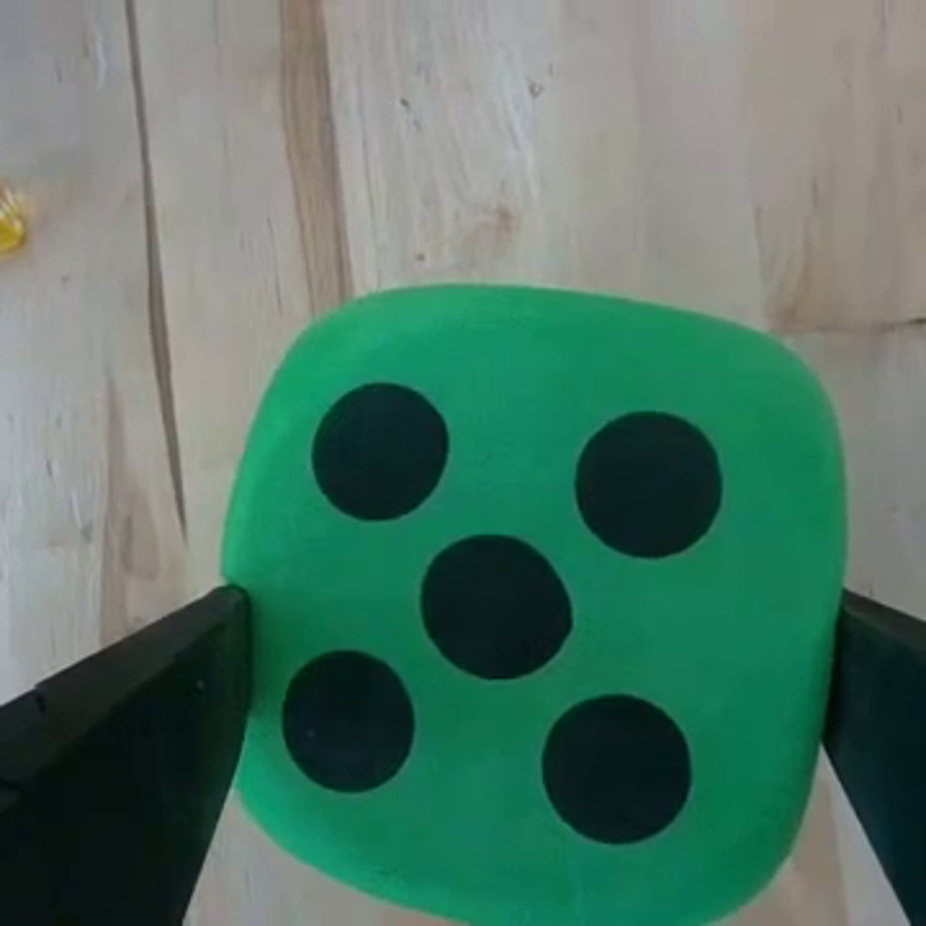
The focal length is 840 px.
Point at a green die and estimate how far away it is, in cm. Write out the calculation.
Location: (528, 605)
Edge pixels: (255, 605), (837, 605)
Size in pixels = 837 - 255 = 582 px
Physical size: about 6.9 cm
Distance from the camera = focal length * physical size / size in pixels = 840 * 6.9 / 582 = 10.0 cm
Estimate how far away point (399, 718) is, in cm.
10.0
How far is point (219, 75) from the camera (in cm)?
18.8
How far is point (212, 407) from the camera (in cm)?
18.6
